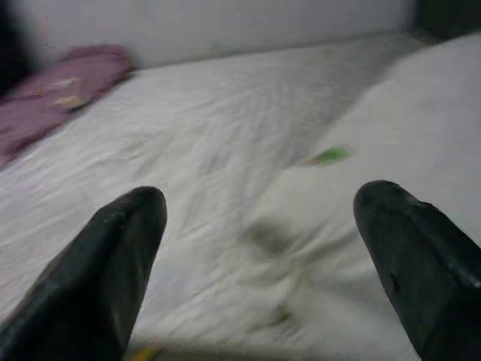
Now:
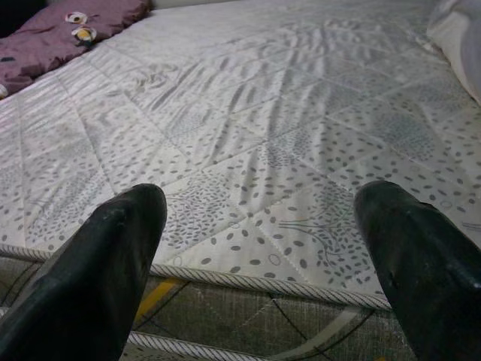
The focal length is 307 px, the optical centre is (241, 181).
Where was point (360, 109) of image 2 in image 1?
hidden
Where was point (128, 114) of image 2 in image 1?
[120, 182]
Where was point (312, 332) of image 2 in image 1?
out of view
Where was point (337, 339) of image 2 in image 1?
out of view
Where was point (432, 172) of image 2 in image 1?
hidden
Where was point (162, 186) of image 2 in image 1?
hidden
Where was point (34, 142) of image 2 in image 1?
[35, 216]
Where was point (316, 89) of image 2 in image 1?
[278, 152]
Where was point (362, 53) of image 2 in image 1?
[317, 114]
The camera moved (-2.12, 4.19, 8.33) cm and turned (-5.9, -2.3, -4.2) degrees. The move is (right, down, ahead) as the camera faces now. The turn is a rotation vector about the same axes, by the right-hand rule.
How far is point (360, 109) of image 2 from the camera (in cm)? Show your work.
Same point in image 1: hidden, so can't triangulate
Depth ~ 43.8 cm
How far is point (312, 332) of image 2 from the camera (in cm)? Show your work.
Same point in image 1: out of view, so can't triangulate
Depth ~ 23.1 cm
